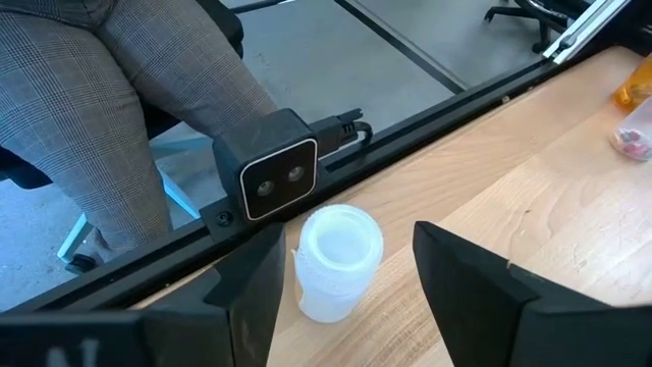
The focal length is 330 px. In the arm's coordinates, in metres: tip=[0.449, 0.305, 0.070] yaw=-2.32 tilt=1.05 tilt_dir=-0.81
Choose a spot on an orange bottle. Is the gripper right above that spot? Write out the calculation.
Orange bottle: at (633, 93)
Spot straight below the gripper: (348, 259)
Gap right in the picture ~ 0.265 m
Gap up in the picture ~ 0.186 m
Picture right, in the arm's axes = (cos(yaw), sin(yaw)) = (cos(-2.32), sin(-2.32)) = (-0.681, -0.732)
Picture up, in the arm's axes = (-sin(yaw), cos(yaw)) = (0.732, -0.681)
Move = gap right * picture right + gap up * picture up = 0.265 * (-0.681, -0.732) + 0.186 * (0.732, -0.681) = (-0.044, -0.321) m
Goal = tip + move = (0.449, 0.305) + (-0.044, -0.321) = (0.405, -0.016) m
Length of the move = sqrt((-0.044)**2 + (-0.321)**2) = 0.324 m
Lined up (within 0.02 m)? 0.324 >= 0.02, so no
